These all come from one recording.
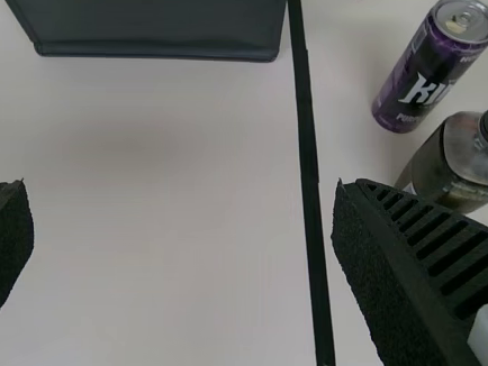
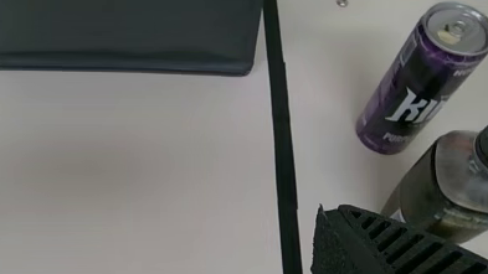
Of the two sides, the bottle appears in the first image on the right.
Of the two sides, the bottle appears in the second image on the right.
